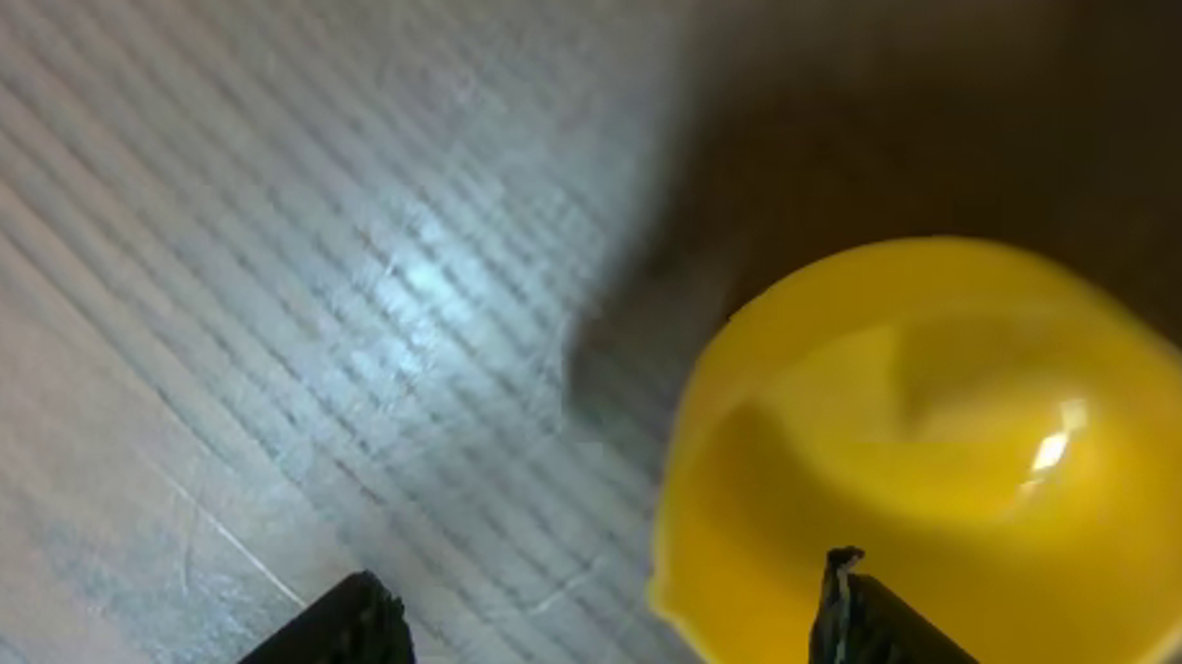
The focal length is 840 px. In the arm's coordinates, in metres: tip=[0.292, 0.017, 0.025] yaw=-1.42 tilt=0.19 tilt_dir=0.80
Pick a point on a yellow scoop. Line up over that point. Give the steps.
Yellow scoop: at (943, 418)
Spot straight below the gripper: (630, 475)
Error right in the image ≈ 0.044 m
Error up in the image ≈ 0.015 m
Image right, in the arm's axes = (cos(yaw), sin(yaw)) = (cos(-1.42), sin(-1.42)) = (0.150, -0.989)
Image up, in the arm's axes = (-sin(yaw), cos(yaw)) = (0.989, 0.150)
Move = error right × image right + error up × image up = 0.044 × (0.150, -0.989) + 0.015 × (0.989, 0.150) = (0.021, -0.041) m
Goal = tip + move = (0.292, 0.017) + (0.021, -0.041) = (0.313, -0.024) m
Distance to move = √(0.021² + (-0.041)²) = 0.046 m
Already lined up (within 0.02 m)? 0.046 ≥ 0.02, so no
